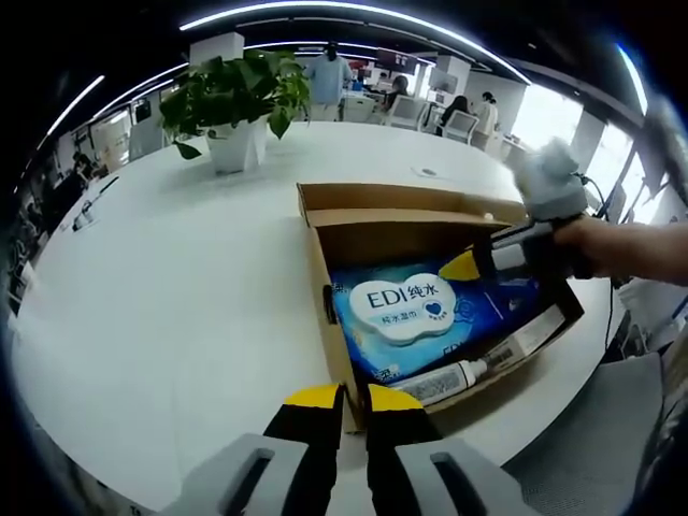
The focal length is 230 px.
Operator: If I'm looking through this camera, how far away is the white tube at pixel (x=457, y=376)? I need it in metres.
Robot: 0.171 metres from the camera.
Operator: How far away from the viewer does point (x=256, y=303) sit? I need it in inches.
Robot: It's about 9.0 inches away.
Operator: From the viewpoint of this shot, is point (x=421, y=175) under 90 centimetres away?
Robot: Yes.
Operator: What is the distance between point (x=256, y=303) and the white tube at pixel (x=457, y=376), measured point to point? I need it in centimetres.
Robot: Looks like 21.3 centimetres.
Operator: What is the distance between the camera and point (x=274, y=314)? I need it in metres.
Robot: It's about 0.224 metres away.
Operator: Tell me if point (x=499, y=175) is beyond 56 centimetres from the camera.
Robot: Yes.
